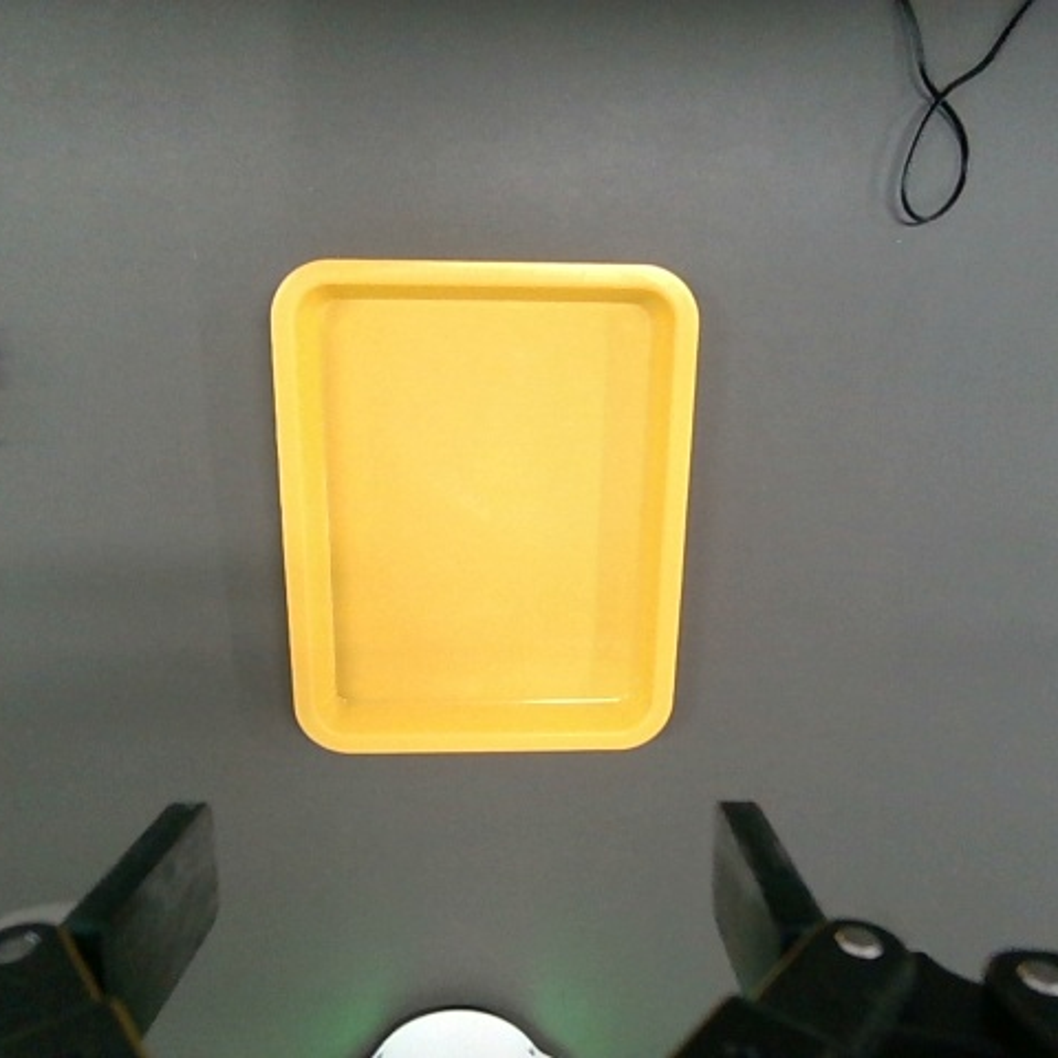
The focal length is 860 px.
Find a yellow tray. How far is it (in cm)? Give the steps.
Location: (483, 508)
Opposite edges: (486, 263), (486, 752)
Size in the image = 752 - 263 = 489 px
Physical size ~ 33.6 cm
Distance from the camera = focal length * physical size / size in the image = 860 * 33.6 / 489 = 59.1 cm
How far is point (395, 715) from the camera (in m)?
0.619
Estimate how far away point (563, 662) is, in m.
0.623
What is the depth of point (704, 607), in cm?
61.8
